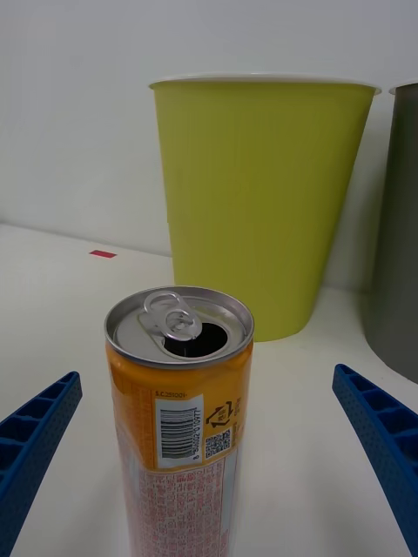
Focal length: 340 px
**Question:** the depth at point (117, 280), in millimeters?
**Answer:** 467

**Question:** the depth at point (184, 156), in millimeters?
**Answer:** 283

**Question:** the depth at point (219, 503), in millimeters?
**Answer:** 132

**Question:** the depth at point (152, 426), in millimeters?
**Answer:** 107

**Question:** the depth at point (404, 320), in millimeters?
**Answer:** 284

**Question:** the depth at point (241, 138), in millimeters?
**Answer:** 252

